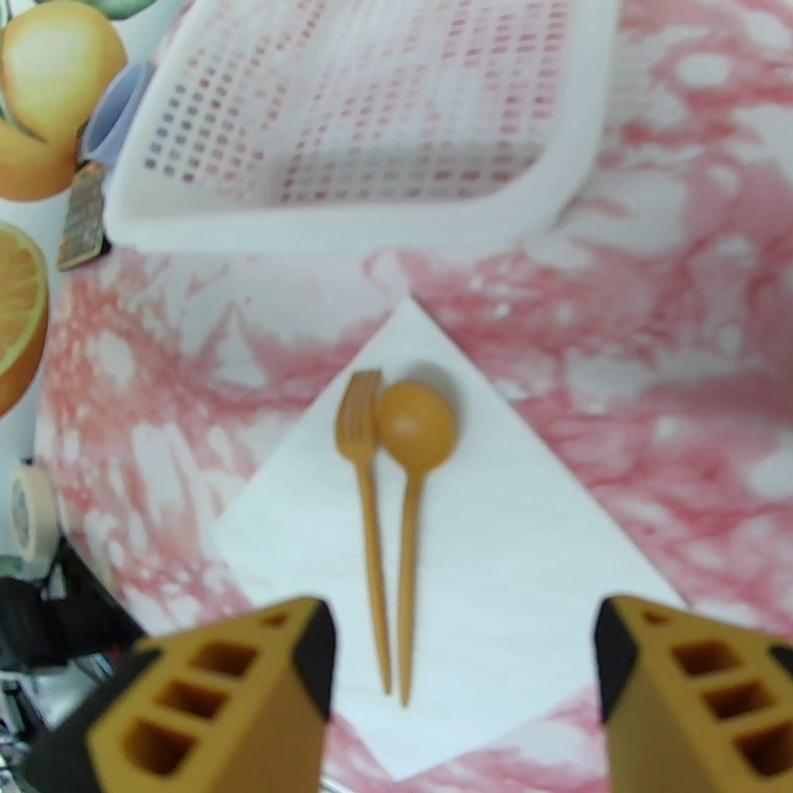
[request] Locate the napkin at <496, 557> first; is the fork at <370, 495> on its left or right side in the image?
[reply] left
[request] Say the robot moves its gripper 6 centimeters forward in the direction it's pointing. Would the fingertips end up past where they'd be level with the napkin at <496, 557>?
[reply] no
